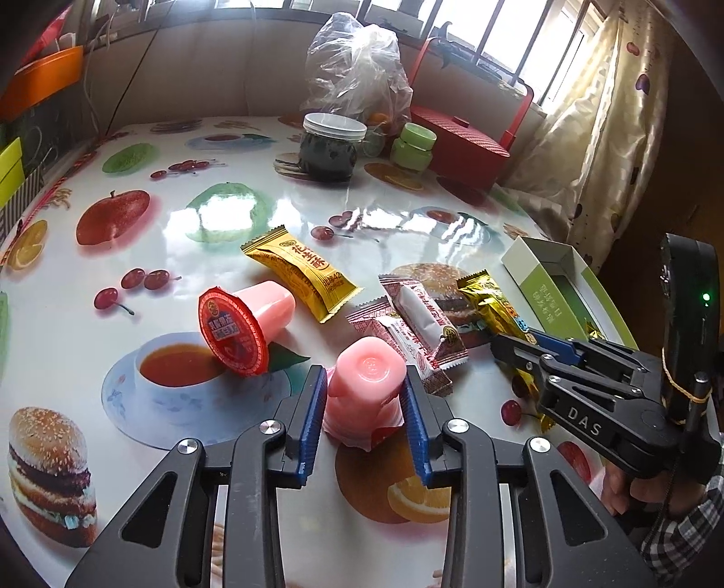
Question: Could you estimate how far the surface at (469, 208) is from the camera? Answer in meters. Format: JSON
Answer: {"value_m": 0.335}

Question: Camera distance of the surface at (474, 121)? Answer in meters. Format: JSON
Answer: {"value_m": 0.521}

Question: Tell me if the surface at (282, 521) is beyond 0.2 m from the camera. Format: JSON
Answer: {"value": false}

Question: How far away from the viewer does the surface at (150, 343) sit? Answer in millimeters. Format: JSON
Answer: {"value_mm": 124}

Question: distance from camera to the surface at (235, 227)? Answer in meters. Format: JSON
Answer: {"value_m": 0.197}

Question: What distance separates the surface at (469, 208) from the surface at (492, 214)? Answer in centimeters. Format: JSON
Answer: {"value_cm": 4.8}

